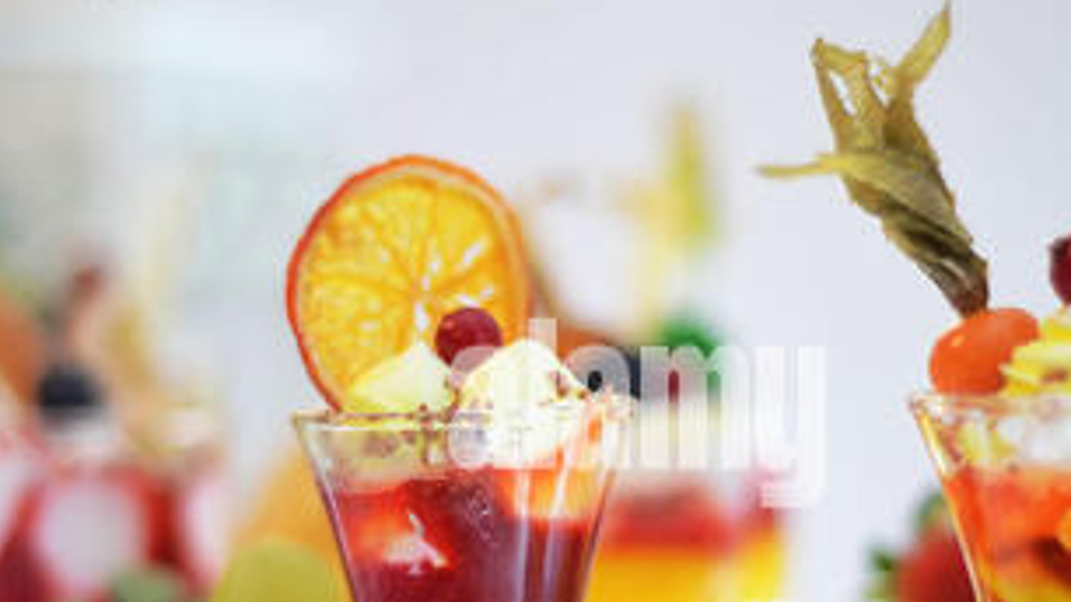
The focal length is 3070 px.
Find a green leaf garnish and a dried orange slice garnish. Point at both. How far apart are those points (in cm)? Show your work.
Green leaf garnish: at (894, 159), depth: about 45.8 cm
Dried orange slice garnish: at (400, 267), depth: about 49.0 cm
Gap in the image plane: about 7.8 cm
Depth gap = 49.0 - 45.8 = 3.2 cm
Straight-line distance = sqrt(gap in the image plane^2 + depth gap^2) = sqrt(7.8^2 + 3.2^2) = 8.4 cm
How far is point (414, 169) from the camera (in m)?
0.486
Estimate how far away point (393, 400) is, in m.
0.477
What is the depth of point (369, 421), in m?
0.481
